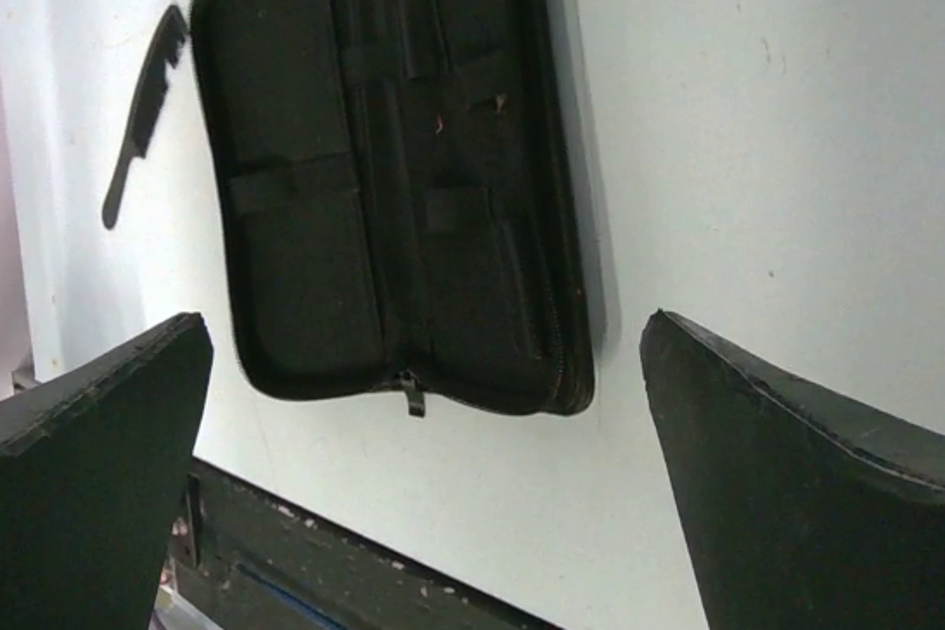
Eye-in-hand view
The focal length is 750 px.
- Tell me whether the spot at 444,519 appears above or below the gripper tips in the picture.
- The spot at 444,519 appears below the gripper tips in the picture.
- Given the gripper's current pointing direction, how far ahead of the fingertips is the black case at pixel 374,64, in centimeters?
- The black case at pixel 374,64 is 19.8 centimeters ahead.
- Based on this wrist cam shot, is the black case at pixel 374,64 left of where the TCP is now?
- yep
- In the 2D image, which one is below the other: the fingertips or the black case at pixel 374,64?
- In the 2D image, the fingertips are below the black case at pixel 374,64.
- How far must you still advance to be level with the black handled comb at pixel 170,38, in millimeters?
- 331 millimeters.
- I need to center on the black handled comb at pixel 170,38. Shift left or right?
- Hmm, left.
